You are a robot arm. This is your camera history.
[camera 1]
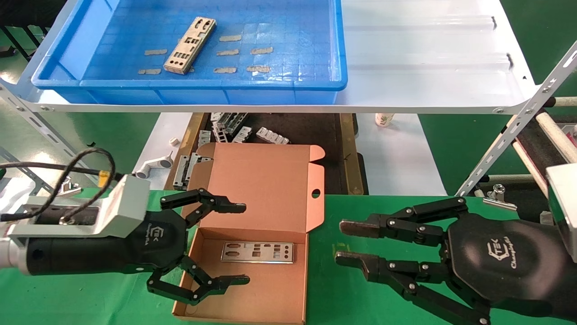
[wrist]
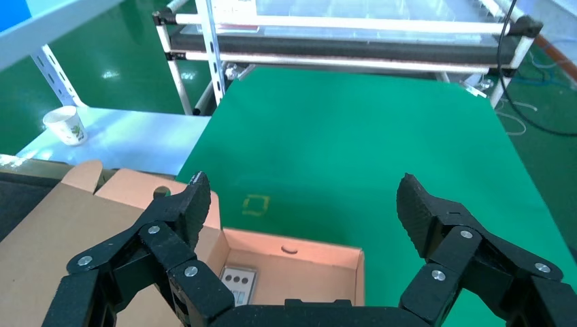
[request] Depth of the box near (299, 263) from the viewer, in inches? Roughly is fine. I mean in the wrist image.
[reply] 15 inches.
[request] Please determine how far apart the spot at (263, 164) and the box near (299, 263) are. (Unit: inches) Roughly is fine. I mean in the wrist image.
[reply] 7 inches.
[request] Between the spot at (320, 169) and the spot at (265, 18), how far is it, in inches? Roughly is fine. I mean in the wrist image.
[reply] 22 inches.
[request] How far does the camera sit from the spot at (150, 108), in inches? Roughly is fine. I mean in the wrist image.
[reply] 76 inches.
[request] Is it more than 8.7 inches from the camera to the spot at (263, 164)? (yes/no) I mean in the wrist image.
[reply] Yes.
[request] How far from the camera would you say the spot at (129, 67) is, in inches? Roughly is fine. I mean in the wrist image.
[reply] 89 inches.
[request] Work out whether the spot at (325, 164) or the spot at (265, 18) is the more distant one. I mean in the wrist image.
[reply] The spot at (265, 18).
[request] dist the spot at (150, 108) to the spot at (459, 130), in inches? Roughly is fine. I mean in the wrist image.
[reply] 73 inches.
